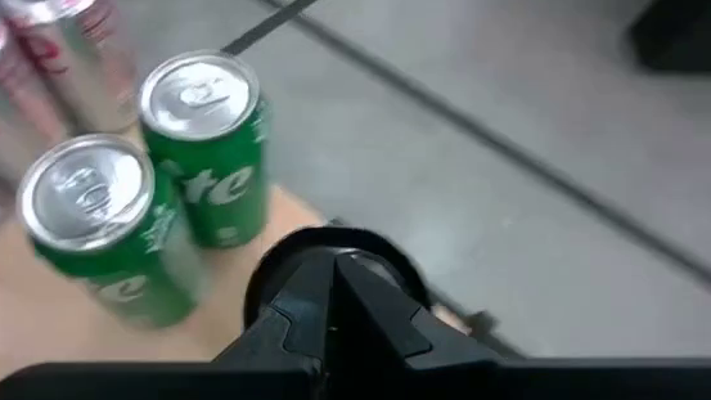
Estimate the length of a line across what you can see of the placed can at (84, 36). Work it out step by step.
Actual size ≈ 5.7 cm
Endpoints: (35, 64), (117, 19)
Size in pixels = sqrt((117 - 35)^2 + (64 - 19)^2) = 94 px
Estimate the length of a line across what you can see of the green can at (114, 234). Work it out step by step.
Actual size ≈ 5.2 cm
Endpoints: (80, 280), (156, 178)
Size in pixels = sqrt((156 - 80)^2 + (280 - 178)^2) = 127 px
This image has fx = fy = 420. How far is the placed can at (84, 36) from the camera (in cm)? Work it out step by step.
Distance from the camera = focal length * actual size / size in pixels = 420 * 5.7 / 94 = 25.5 cm
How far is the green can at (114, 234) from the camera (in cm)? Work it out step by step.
Distance from the camera = focal length * actual size / size in pixels = 420 * 5.2 / 127 = 17.2 cm
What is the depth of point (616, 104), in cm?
166.2
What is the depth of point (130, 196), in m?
0.168
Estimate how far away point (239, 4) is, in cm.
185.8
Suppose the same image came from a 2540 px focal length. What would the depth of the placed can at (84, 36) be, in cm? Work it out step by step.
Distance from the camera = focal length * actual size / size in pixels = 2540 * 5.7 / 94 = 154.0 cm
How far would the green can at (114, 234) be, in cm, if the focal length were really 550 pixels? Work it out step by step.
Distance from the camera = focal length * actual size / size in pixels = 550 * 5.2 / 127 = 22.5 cm
